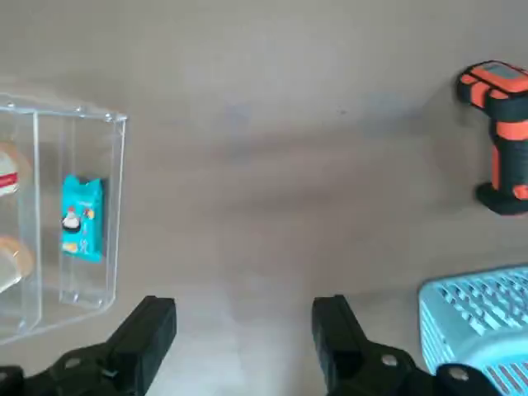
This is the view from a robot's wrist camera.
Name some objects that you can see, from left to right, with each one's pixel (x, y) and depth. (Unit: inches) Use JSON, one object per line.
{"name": "tape roll", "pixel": [15, 168], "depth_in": 14.7}
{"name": "tape roll", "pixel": [16, 260], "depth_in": 16.3}
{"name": "clear plastic container", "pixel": [43, 285], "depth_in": 21.0}
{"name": "blue snack packet", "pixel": [82, 234], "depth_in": 18.3}
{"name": "light blue plastic basket", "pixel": [479, 321], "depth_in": 15.2}
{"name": "orange black power drill", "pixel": [499, 89], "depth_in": 14.4}

